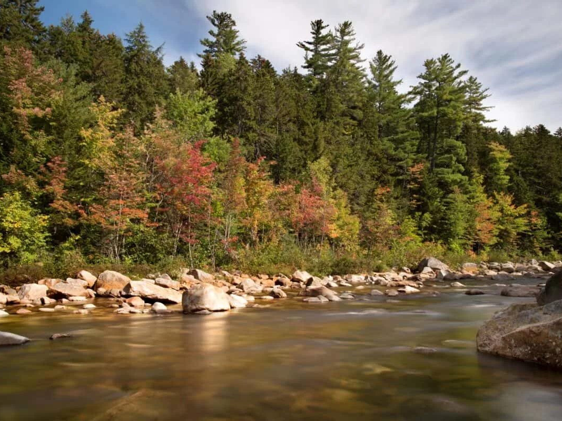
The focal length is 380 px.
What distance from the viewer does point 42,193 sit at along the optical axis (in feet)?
60.3

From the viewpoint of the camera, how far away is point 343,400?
421 centimetres

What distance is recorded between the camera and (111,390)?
4438 millimetres

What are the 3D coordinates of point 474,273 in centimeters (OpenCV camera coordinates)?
(1297, 425, 2578)

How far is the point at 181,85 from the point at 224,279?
82.9ft

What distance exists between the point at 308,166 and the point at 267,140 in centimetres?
474

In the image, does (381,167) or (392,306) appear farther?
(381,167)

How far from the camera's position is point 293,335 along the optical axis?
7633 mm

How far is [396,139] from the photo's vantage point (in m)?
45.6

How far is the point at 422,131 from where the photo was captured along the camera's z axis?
160ft

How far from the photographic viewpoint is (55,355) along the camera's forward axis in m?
5.99

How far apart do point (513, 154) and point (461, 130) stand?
9811mm

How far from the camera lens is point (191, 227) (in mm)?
19557

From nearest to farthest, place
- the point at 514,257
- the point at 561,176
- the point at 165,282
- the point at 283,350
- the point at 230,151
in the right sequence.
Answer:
the point at 283,350, the point at 165,282, the point at 230,151, the point at 514,257, the point at 561,176

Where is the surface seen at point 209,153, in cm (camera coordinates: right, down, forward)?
(-492, -396, 2641)

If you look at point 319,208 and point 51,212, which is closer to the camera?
point 51,212

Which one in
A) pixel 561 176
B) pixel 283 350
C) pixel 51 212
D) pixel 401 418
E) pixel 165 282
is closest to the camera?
pixel 401 418

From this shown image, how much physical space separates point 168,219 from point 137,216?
2.10 metres

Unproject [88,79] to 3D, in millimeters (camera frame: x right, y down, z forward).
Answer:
(-16562, -11246, 32679)

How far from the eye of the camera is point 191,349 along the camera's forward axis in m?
6.48

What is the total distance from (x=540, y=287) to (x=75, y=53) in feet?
127

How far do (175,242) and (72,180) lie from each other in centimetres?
592

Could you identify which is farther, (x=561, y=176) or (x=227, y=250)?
(x=561, y=176)
